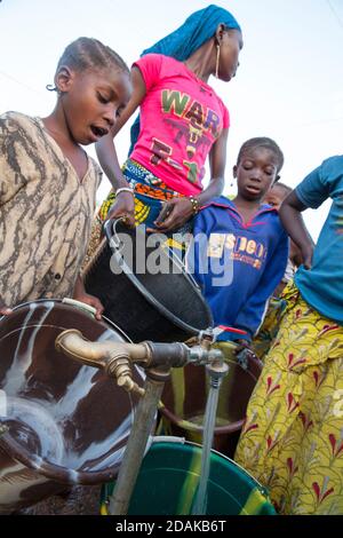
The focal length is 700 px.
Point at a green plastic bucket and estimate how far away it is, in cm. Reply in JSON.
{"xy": [183, 481], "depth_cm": 155.9}
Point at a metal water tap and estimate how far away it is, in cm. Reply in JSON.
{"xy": [137, 355], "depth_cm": 112.8}
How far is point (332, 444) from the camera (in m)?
1.63
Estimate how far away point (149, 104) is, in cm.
216.4
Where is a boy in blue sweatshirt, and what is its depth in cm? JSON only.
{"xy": [241, 245], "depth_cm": 221.5}
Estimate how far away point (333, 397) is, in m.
1.67
